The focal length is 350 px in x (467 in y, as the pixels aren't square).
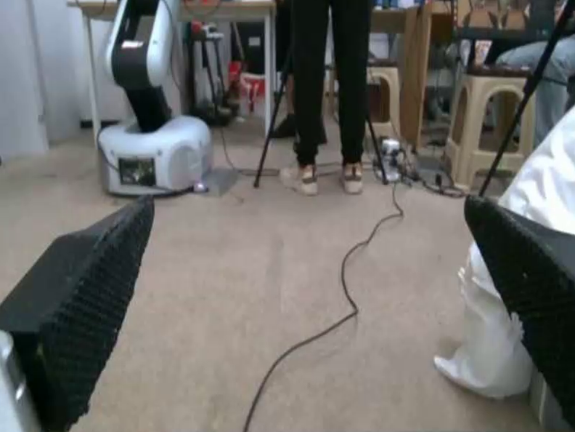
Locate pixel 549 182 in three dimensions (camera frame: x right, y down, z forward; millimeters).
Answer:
(451, -44, 616)

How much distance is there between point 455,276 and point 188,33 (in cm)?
274.5

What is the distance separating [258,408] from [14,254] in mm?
1104

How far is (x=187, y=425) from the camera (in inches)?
28.43

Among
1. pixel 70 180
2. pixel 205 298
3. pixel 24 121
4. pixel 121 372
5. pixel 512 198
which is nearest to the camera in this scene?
pixel 512 198

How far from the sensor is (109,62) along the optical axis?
1649 millimetres

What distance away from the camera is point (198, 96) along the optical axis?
132.83 inches

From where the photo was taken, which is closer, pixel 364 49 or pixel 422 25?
pixel 364 49

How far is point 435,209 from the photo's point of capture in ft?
5.59

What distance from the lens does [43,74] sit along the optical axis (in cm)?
270.9

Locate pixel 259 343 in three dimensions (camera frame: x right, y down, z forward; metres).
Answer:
(-0.073, 0.249, 0.930)

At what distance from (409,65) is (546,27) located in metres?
1.13

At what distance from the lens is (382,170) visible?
2041mm

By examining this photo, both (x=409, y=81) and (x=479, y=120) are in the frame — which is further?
(x=409, y=81)

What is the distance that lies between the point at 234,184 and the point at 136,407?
50.10 inches

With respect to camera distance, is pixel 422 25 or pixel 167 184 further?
pixel 422 25

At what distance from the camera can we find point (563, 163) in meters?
0.60

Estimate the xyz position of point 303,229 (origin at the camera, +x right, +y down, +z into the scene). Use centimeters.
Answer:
(6.9, 4.1, 150.2)

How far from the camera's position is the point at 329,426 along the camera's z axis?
732mm

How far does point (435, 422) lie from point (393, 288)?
435mm

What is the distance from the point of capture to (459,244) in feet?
4.63

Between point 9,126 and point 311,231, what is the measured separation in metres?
2.34

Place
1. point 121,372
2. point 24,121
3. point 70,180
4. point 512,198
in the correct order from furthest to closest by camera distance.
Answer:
point 24,121 → point 70,180 → point 121,372 → point 512,198
